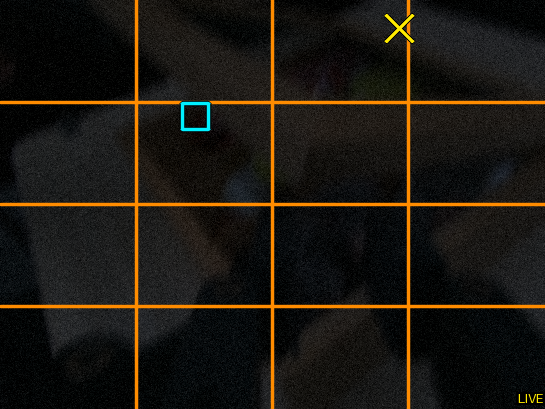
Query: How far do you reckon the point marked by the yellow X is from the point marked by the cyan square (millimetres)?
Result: 373
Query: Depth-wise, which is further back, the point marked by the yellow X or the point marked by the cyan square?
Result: point marked by the yellow X
